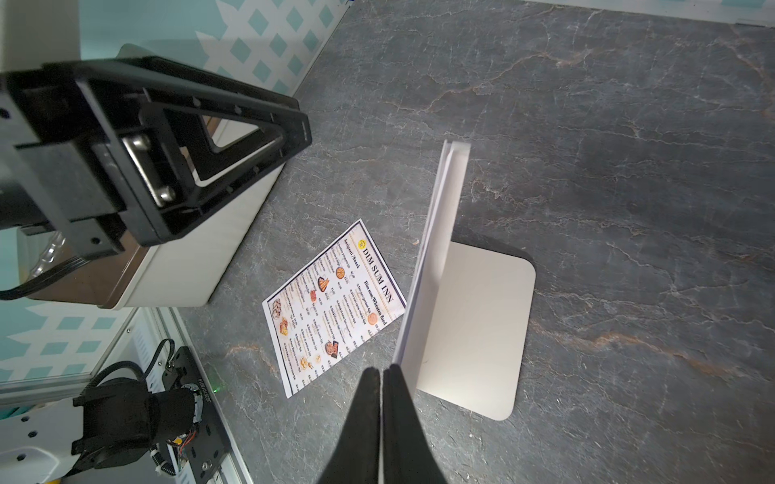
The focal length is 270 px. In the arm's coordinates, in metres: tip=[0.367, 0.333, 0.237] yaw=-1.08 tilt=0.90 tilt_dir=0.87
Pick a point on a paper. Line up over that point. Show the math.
Paper: pixel (340, 299)
Going straight down, the gripper lands at: (471, 358)
Gap right in the picture ≈ -0.168 m
Gap up in the picture ≈ 0.066 m
Picture right, in the arm's axes = (cos(yaw), sin(yaw)) = (cos(-1.08), sin(-1.08)) = (0.471, -0.882)
Picture up, in the arm's axes = (-sin(yaw), cos(yaw)) = (0.882, 0.471)
Move = gap right · picture right + gap up · picture up = -0.168 · (0.471, -0.882) + 0.066 · (0.882, 0.471) = (-0.021, 0.179) m
New position = tip + move = (0.367, 0.333) + (-0.021, 0.179) = (0.346, 0.512) m
Distance to move = √((-0.021)² + 0.179²) = 0.180 m
Already lined up (within 0.02 m)? 0.180 ≥ 0.02, so no
